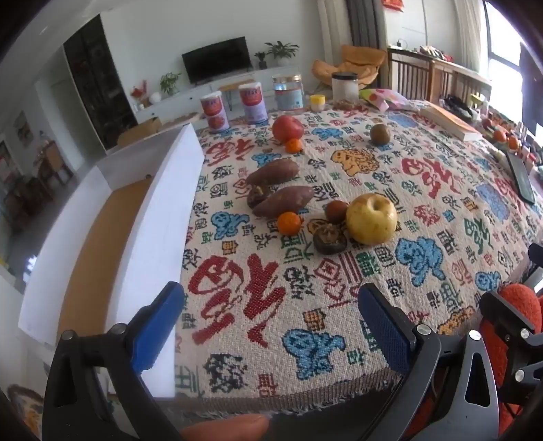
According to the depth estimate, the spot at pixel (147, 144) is 411 millimetres from the camera.
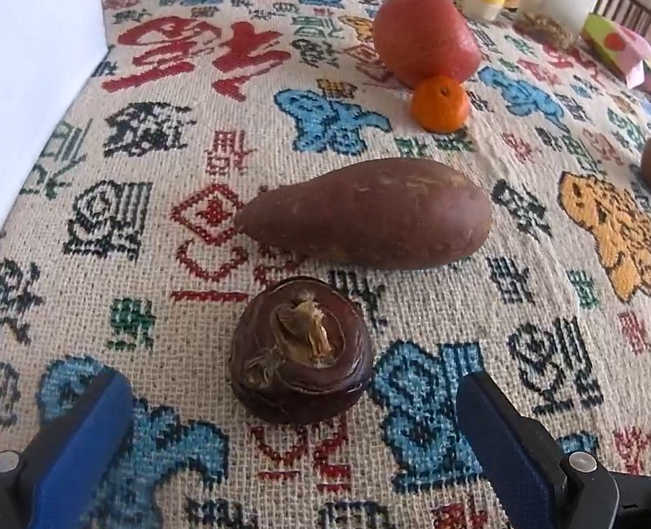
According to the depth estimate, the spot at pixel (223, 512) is 97 millimetres from the camera.
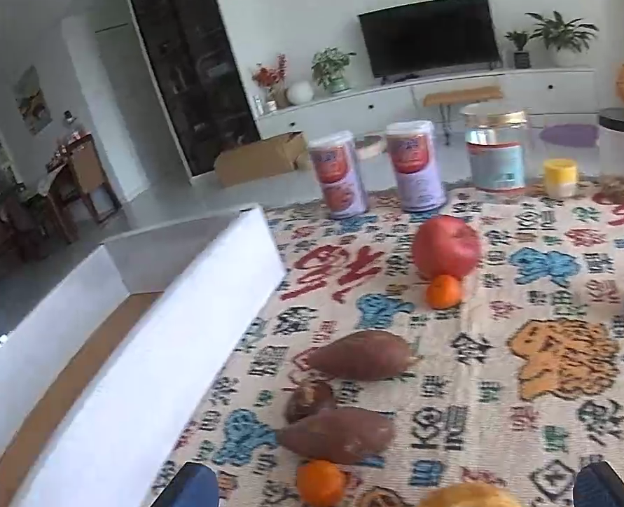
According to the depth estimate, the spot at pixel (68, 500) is 230 millimetres from the camera.
